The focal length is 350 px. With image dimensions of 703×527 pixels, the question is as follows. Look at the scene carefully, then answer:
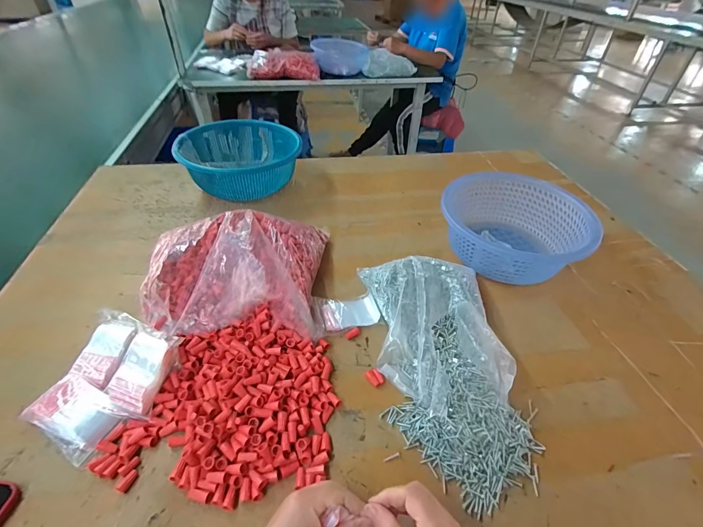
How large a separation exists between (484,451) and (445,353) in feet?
0.463

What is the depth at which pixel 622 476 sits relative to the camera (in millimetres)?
409

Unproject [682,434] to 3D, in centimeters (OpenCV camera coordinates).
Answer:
(42.3, 21.9, 44.6)

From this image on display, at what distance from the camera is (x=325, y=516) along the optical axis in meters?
0.320

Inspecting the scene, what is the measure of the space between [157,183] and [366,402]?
2.436ft

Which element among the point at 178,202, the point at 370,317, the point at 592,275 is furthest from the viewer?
the point at 178,202

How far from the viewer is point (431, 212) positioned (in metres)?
0.799

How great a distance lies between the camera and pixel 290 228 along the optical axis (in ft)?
2.070

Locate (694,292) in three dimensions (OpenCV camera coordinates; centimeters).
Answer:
(61.7, 5.1, 62.8)

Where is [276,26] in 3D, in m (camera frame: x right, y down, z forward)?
(-0.401, -1.268, 1.860)

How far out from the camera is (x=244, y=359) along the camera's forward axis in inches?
18.92

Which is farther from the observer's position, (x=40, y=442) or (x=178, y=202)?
(x=178, y=202)

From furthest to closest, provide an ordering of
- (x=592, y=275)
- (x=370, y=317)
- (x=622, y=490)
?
(x=592, y=275), (x=370, y=317), (x=622, y=490)

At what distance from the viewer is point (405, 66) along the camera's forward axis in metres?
1.572

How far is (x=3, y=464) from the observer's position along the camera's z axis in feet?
1.302

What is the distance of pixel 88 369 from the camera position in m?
0.479

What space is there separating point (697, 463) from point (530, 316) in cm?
25.7

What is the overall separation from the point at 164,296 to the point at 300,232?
24.8cm

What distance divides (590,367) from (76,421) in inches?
27.79

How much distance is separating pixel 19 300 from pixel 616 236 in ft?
3.775

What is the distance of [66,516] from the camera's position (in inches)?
14.44

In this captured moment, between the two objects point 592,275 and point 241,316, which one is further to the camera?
point 592,275

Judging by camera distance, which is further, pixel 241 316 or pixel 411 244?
pixel 411 244
